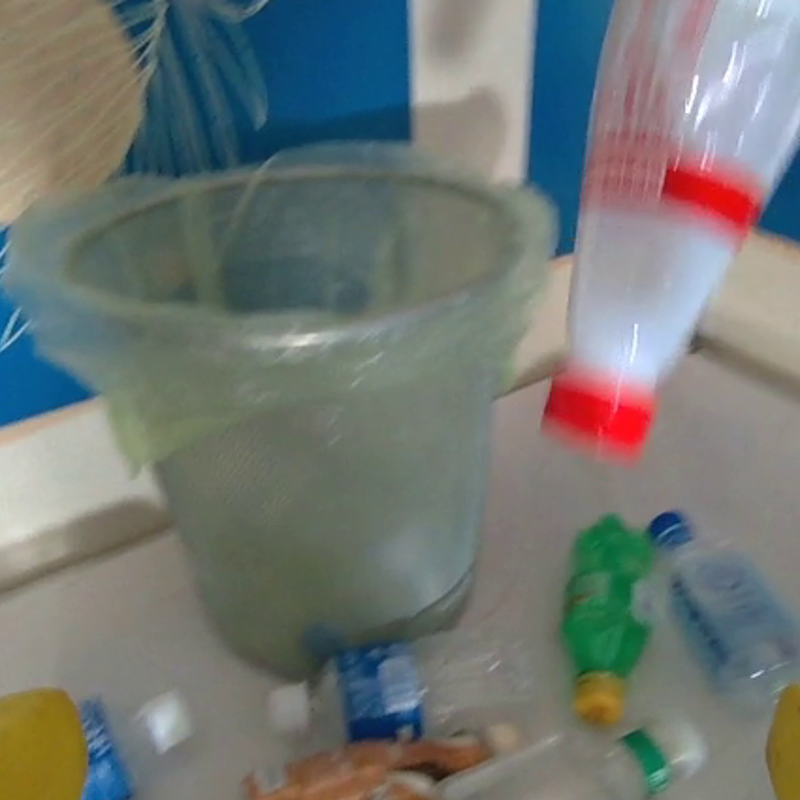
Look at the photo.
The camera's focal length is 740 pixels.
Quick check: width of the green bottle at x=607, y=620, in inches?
about 2.2in

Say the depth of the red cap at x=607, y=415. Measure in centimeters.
about 18.7cm

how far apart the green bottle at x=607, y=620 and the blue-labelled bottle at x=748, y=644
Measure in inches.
about 3.5in

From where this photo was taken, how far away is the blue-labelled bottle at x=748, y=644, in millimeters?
about 467mm

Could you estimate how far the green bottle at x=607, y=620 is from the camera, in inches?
about 18.9in

